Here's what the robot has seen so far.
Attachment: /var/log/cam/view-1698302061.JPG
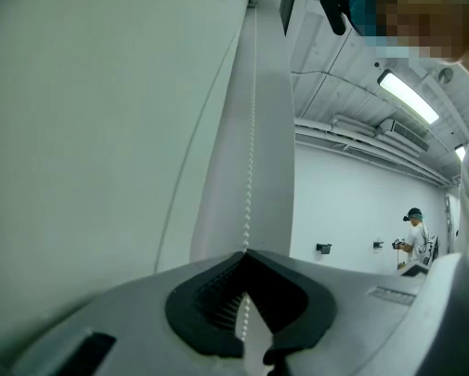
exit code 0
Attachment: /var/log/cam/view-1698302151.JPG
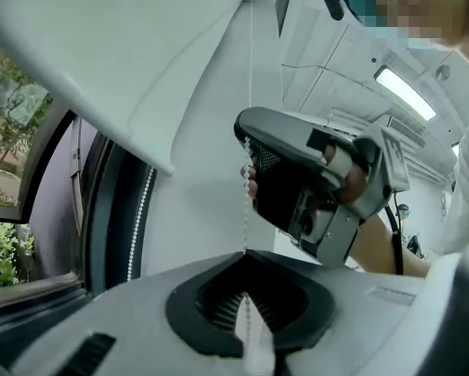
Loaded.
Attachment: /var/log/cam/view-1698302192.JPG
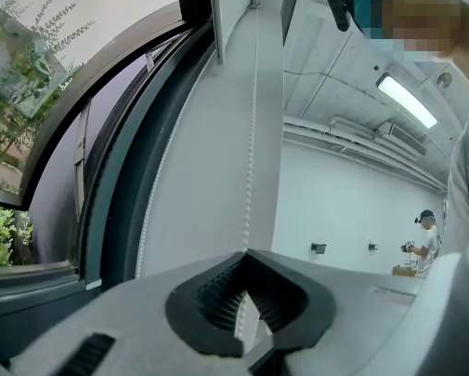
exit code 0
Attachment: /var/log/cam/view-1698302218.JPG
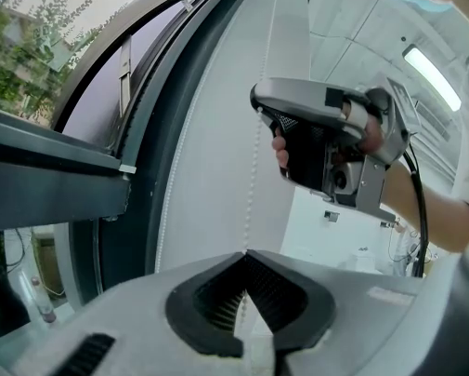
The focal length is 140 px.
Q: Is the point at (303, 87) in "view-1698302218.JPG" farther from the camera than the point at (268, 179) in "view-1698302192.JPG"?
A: No
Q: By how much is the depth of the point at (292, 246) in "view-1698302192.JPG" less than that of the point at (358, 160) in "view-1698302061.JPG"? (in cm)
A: 26
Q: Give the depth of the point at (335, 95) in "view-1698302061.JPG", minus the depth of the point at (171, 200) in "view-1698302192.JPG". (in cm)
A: 112
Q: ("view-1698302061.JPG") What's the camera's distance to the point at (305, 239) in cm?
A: 167
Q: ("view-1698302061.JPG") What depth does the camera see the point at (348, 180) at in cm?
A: 185
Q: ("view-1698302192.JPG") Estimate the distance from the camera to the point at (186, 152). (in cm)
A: 26
